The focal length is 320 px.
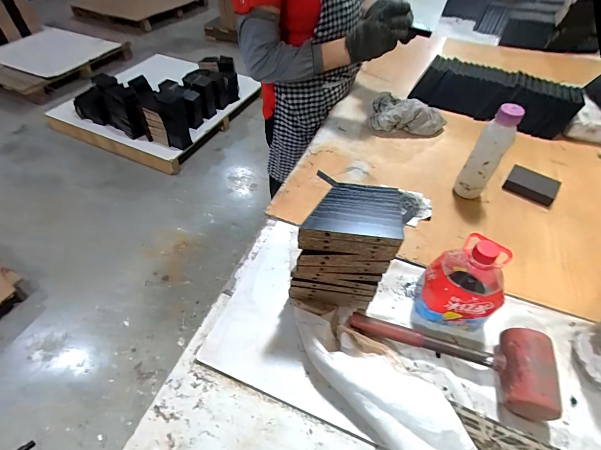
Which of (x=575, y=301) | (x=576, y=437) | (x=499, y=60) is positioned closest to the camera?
(x=576, y=437)

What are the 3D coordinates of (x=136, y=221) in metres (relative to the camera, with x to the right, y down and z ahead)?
(-0.896, -0.017, 1.754)

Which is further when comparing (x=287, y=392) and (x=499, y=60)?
(x=499, y=60)

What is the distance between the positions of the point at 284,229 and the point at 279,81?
1.416 ft

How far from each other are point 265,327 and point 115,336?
43.82 inches

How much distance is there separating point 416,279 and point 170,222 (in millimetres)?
1500

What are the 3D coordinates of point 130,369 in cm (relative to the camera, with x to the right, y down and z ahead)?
(-65.2, 55.4, 123.3)

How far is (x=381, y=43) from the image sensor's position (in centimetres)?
73.5

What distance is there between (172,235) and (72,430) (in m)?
0.863

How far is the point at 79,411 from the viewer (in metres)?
1.140

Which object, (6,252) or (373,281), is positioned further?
(6,252)

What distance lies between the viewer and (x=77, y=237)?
165.8cm

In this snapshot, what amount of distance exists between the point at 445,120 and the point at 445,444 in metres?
0.736

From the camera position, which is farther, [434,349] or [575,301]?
[575,301]

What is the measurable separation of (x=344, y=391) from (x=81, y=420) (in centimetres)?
117.5

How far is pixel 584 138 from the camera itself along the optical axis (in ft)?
2.662

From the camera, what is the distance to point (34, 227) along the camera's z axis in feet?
5.549

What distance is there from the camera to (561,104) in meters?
0.805

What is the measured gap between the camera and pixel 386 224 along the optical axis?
416 mm

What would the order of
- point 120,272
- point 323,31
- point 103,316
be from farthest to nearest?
point 120,272 → point 103,316 → point 323,31

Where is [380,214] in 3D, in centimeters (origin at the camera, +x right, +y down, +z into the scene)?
(10.6, -1.3, 42.6)

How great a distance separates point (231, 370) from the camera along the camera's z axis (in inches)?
18.39

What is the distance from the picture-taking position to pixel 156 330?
133.0cm
